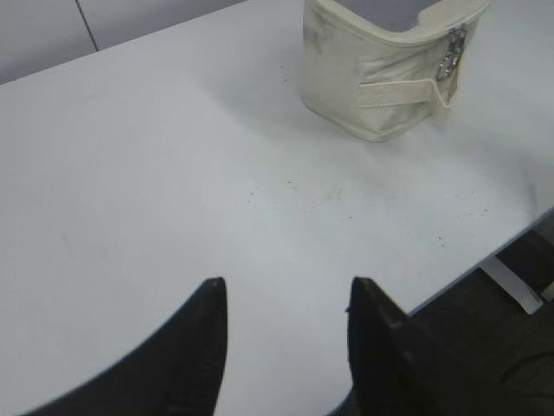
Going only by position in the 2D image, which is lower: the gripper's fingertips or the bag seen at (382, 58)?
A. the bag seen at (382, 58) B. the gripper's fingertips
B
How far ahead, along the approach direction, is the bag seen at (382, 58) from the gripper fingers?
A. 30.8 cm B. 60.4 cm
A
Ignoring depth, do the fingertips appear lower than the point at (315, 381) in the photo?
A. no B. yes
A
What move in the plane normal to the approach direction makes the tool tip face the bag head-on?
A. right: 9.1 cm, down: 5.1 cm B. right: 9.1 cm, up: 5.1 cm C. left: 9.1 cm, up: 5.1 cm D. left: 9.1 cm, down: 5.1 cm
B
